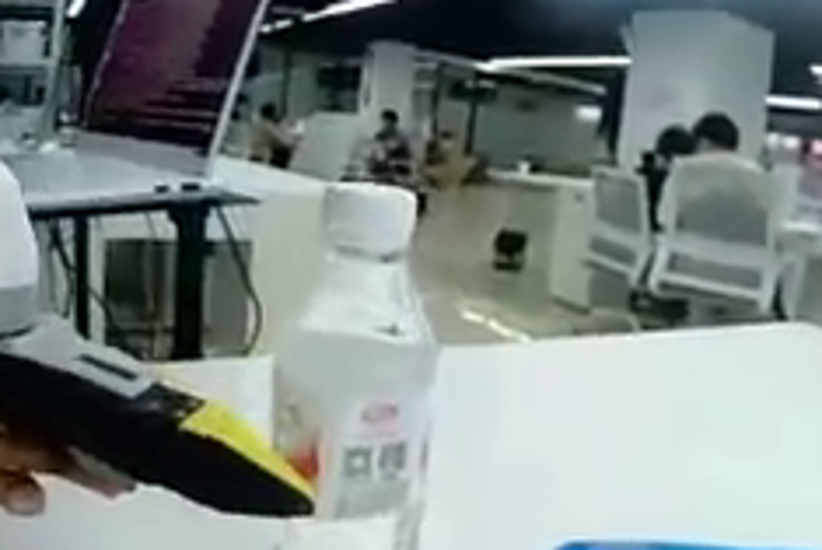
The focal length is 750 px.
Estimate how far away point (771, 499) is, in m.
0.443
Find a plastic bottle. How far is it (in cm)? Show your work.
Pixel: (355, 366)
Opposite edges: (273, 403), (426, 416)
Span in pixels = √((426 - 273)² + (416 - 403)²) = 154 px
Real span ≈ 5.3 cm
Depth = focal length · real span / span in pixels = 750 · 5.3 / 154 = 25.8 cm
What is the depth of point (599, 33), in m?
5.027
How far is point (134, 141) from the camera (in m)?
0.665
